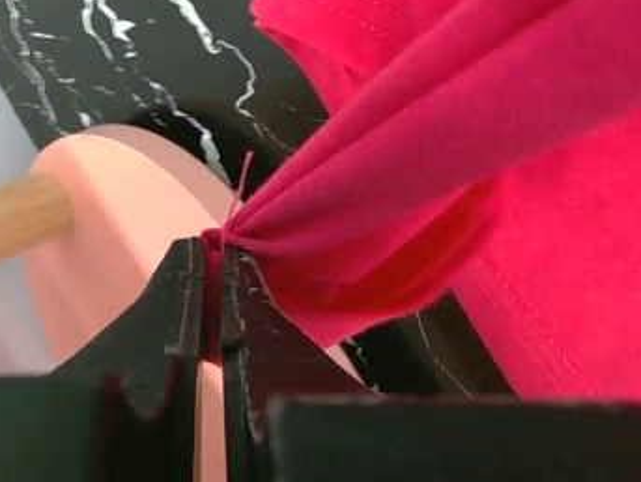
Prompt: Point 640,180 further away than point 144,385?
Response: Yep

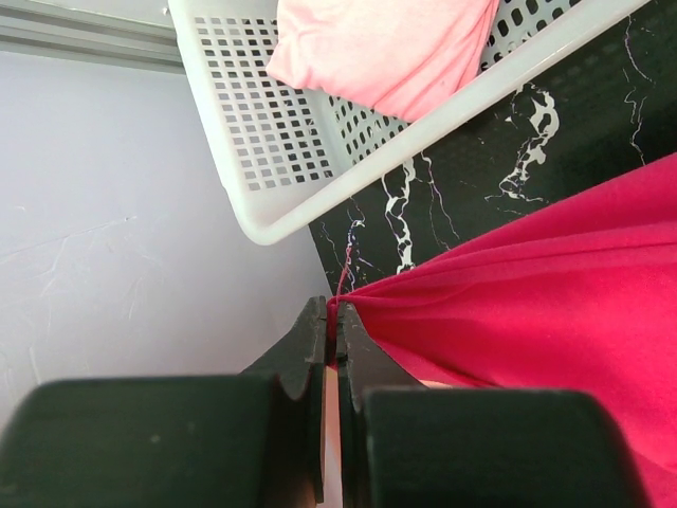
Prompt: Point 144,167 further away than point 335,53?
Response: Yep

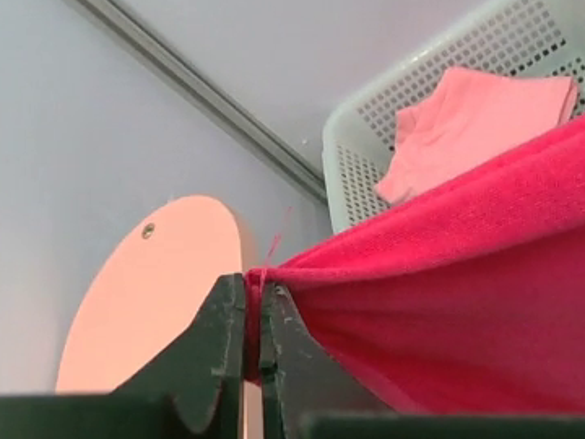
Prompt: Point 90,251 further away than point 207,415?
Response: Yep

